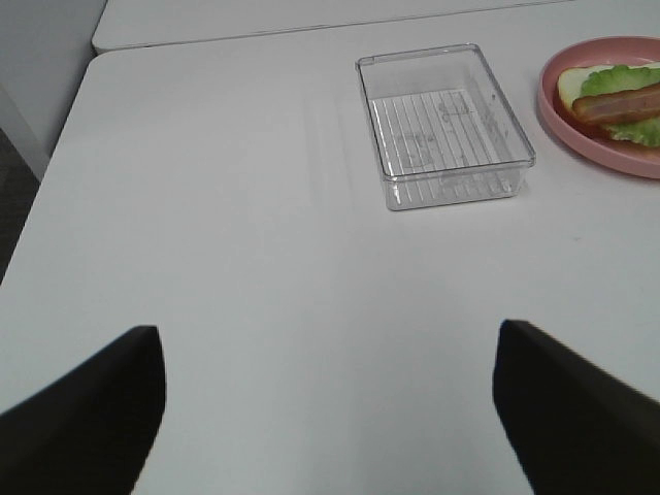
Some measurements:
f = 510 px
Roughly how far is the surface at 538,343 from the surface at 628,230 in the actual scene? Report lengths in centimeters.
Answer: 40.4
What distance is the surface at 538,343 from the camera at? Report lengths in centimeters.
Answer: 10.4
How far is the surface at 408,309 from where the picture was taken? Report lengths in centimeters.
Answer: 40.7
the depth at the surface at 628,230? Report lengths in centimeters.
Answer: 44.4
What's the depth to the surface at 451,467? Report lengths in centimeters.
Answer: 32.9
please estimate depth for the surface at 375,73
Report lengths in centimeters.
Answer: 56.9
